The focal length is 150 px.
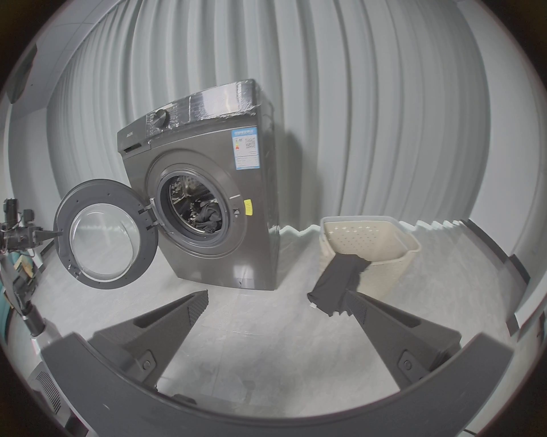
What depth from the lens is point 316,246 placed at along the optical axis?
100.6cm

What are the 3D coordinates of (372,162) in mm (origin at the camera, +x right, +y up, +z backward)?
(674, 381, -868)

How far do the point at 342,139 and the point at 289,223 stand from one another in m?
0.701

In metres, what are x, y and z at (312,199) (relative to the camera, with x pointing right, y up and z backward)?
(0.284, 0.132, -1.058)

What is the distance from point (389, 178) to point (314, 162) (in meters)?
0.551

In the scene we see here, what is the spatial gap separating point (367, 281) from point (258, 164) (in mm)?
583

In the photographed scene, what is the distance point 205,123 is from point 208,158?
103 millimetres

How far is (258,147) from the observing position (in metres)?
0.373

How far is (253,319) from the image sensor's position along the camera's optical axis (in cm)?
59.5

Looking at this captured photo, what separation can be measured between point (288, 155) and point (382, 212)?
853mm

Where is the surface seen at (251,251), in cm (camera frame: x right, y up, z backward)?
(-8.7, -13.4, -57.0)

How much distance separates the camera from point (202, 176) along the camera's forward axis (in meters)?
0.440

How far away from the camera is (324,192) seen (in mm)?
1016

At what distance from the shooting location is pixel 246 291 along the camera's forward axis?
2.381 feet

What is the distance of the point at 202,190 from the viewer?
0.779 meters

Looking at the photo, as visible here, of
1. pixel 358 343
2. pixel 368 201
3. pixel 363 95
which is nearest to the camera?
pixel 358 343

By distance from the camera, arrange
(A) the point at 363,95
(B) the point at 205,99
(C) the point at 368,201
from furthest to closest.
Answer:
(C) the point at 368,201 → (A) the point at 363,95 → (B) the point at 205,99

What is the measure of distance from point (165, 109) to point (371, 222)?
36.46 inches

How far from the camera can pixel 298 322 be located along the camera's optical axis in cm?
56.8

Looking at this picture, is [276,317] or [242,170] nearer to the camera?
[242,170]

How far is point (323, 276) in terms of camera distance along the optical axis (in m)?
0.484

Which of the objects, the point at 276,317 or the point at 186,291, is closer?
the point at 276,317

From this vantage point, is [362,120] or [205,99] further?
[362,120]
